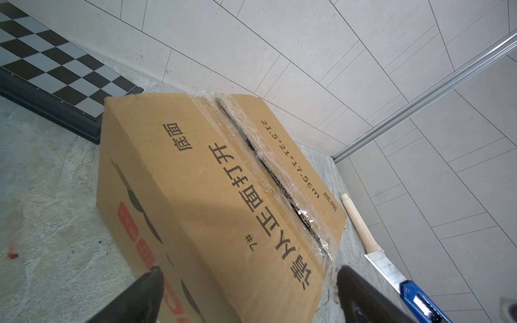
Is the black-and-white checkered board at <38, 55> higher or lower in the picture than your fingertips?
Higher.
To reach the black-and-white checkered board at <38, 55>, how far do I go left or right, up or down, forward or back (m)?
Left: 0.309 m, then up: 0.115 m, then forward: 0.253 m.
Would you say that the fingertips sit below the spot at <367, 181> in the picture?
Yes.
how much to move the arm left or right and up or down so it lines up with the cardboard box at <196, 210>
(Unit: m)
Left: 0.037 m, then up: 0.008 m.
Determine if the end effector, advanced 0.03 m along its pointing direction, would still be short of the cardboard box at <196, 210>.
Yes.
